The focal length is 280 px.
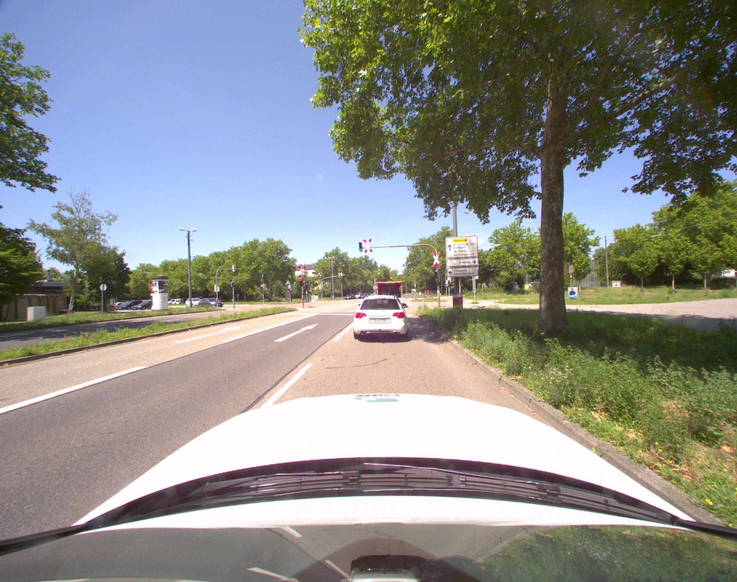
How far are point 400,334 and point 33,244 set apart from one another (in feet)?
59.9

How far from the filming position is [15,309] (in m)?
25.9

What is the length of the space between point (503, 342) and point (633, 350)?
2077 millimetres

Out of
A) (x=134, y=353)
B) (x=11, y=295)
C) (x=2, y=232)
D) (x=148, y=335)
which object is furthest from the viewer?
(x=11, y=295)

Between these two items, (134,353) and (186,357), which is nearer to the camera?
(186,357)

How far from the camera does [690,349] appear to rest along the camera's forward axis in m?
5.38

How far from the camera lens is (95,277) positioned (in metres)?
31.8

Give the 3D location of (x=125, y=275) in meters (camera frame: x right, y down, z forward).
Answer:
(-32.90, -1.79, 36.59)

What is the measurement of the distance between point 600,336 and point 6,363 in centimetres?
1422

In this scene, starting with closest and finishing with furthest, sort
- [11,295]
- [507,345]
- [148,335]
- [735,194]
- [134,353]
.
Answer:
1. [507,345]
2. [134,353]
3. [148,335]
4. [11,295]
5. [735,194]

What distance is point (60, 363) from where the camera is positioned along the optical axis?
6.54 m

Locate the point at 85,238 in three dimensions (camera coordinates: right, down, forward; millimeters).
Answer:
(-32100, -5607, 30748)

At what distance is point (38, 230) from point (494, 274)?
234ft

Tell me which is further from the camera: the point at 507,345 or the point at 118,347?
the point at 118,347

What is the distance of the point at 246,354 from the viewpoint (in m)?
6.85

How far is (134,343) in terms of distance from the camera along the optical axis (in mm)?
9064

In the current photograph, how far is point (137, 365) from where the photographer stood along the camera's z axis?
605cm

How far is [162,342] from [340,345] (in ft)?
20.1

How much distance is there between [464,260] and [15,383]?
18.2 m

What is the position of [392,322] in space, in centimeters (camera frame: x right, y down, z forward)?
(57, 95, 814)

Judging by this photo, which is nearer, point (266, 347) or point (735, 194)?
point (266, 347)

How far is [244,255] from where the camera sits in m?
74.1

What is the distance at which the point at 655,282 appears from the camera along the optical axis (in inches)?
2165
